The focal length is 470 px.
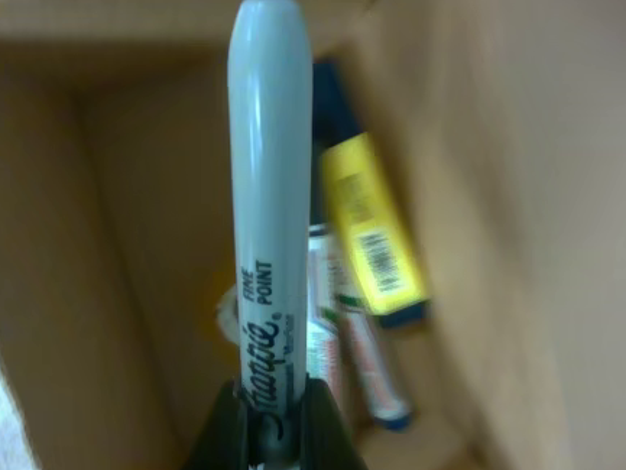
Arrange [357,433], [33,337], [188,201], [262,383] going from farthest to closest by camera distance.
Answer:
[357,433] > [188,201] > [33,337] > [262,383]

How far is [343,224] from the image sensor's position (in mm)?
204

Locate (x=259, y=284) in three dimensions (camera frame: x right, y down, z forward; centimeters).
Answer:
(-0.9, 0.8, 7.7)

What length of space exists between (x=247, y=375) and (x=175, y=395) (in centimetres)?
15.8

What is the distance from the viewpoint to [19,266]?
129 millimetres

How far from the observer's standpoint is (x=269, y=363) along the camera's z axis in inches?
3.20

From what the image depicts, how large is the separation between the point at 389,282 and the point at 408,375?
0.053m

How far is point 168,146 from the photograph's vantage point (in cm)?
20.4

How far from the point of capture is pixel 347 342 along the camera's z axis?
0.221m

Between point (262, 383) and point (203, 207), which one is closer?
point (262, 383)

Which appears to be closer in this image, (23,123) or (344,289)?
(23,123)

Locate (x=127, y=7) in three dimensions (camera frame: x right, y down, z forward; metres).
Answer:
(-0.054, -0.067, 0.132)

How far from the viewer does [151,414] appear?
204mm

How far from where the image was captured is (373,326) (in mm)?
218

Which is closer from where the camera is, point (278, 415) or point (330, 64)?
point (278, 415)

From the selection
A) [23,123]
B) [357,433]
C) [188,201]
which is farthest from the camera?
[357,433]

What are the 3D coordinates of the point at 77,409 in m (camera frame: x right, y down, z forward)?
(-0.074, 0.055, 0.142)

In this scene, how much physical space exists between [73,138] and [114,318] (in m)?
0.078

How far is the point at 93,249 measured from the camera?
0.184 meters

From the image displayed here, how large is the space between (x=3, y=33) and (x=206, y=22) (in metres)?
0.064

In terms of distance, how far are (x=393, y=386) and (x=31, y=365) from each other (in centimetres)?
15.7

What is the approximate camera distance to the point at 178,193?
208 millimetres

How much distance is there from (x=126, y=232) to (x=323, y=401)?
6.19 inches
